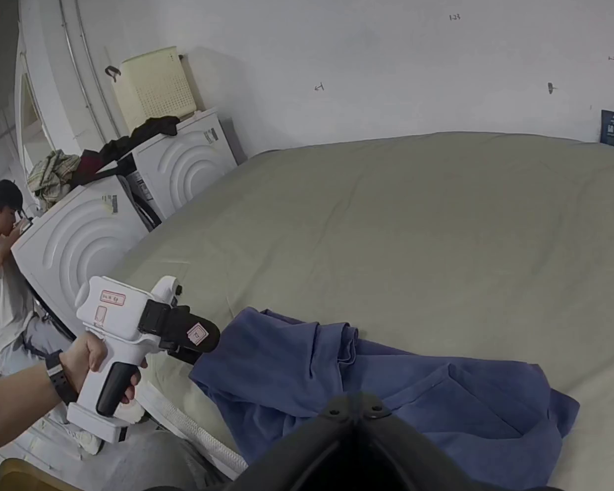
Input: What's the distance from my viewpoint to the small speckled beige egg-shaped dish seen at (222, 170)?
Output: I can't see the small speckled beige egg-shaped dish here.
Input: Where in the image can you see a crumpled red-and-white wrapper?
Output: I'd need a view that shows the crumpled red-and-white wrapper, and this one doesn't.
